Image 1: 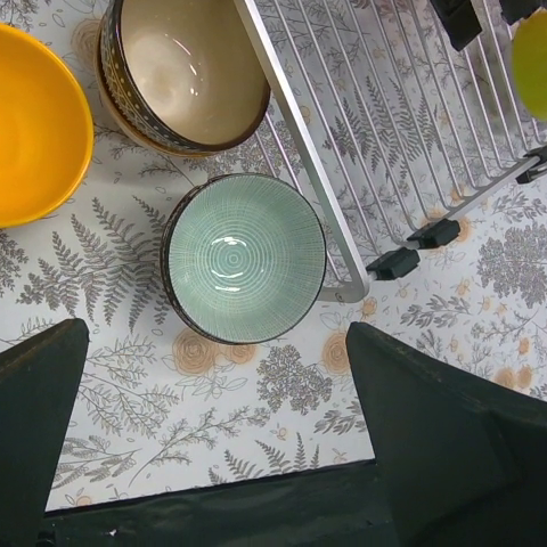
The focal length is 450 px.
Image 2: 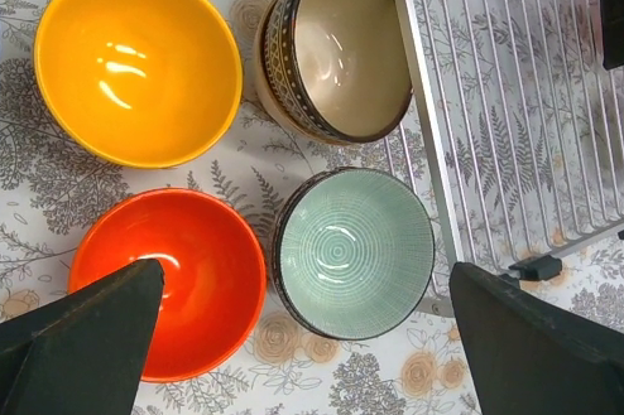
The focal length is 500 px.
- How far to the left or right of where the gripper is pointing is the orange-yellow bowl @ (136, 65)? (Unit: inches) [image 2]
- 4 inches to the left
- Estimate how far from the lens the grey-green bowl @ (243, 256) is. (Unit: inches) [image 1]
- approx. 13 inches
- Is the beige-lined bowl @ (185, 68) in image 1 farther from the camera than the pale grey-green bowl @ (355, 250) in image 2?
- no
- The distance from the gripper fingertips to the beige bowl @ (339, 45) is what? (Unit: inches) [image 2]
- approx. 9 inches
